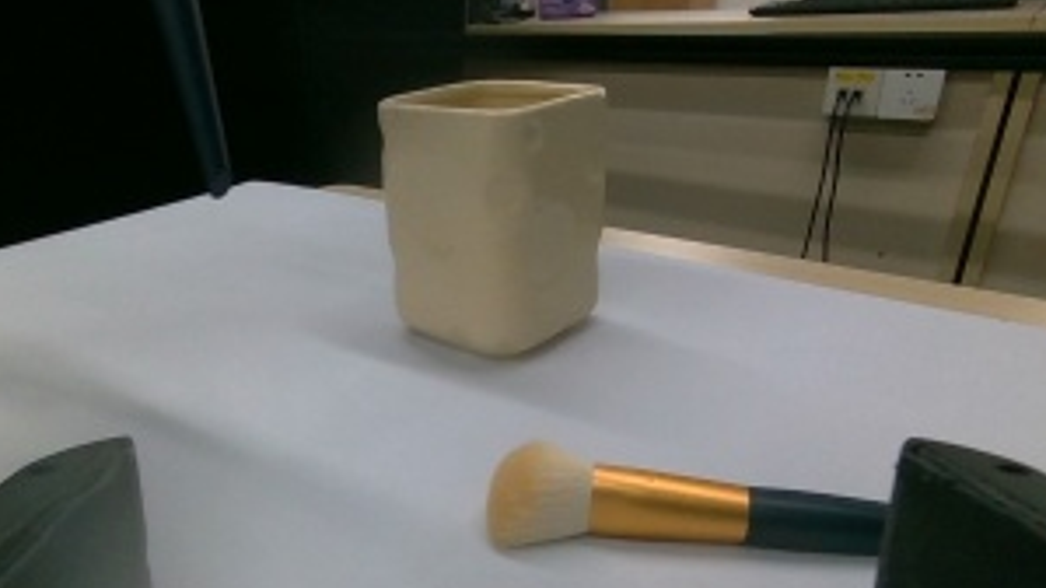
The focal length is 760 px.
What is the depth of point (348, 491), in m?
0.27
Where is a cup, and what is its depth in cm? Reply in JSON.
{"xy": [495, 211], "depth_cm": 30.8}
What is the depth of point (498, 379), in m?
0.33
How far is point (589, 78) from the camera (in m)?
1.53
